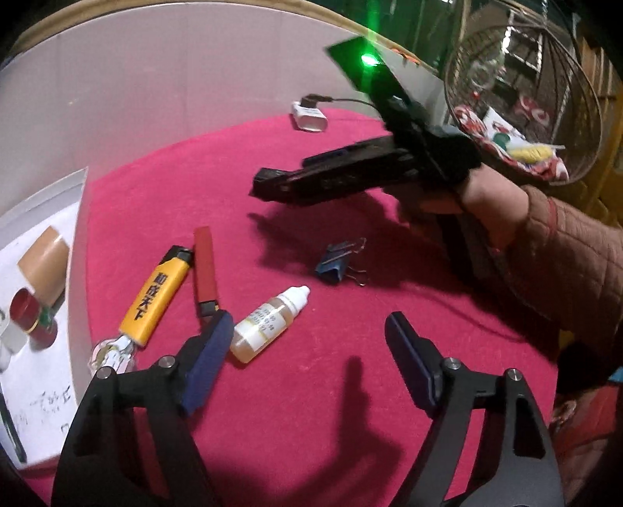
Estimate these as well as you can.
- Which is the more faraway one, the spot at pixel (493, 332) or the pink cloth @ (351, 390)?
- The spot at pixel (493, 332)
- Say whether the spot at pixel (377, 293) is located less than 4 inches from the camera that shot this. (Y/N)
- N
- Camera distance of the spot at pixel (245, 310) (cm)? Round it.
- ~15 centimeters
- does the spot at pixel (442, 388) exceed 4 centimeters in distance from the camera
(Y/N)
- Y
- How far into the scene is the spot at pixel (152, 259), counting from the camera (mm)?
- ~165 millimeters
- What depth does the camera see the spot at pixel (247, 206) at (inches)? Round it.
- ~9 inches
